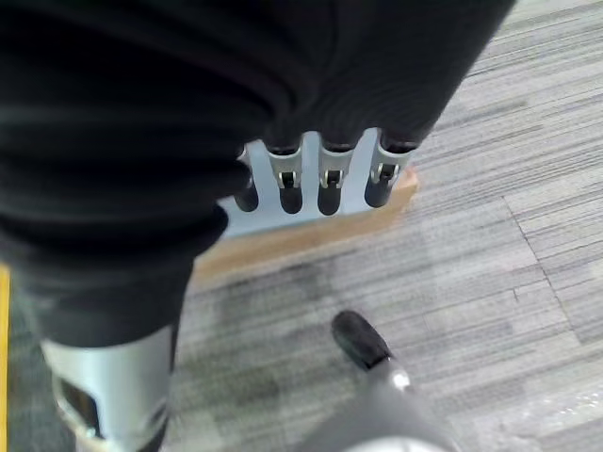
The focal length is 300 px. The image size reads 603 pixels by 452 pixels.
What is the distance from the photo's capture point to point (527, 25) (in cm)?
64.6

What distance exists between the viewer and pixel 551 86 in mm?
608

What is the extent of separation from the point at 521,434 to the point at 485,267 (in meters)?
0.275

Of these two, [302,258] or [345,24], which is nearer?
[345,24]

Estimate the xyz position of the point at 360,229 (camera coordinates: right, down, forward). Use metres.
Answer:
(0.138, -0.020, 0.562)

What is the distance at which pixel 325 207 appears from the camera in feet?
0.662

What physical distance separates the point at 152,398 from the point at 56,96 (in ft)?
0.551

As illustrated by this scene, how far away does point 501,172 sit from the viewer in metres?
0.584

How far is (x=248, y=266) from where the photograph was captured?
0.605 metres

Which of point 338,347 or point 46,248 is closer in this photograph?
point 46,248

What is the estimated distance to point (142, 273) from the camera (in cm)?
12.4

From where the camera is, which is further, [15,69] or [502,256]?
[502,256]

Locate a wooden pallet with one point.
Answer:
(310, 234)

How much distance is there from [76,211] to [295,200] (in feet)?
0.384

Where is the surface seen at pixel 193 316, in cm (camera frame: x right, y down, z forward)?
(-19.0, 15.7, 60.4)

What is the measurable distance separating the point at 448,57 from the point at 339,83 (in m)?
0.025

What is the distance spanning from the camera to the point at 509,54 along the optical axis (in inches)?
25.10

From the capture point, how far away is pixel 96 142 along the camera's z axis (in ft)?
0.236
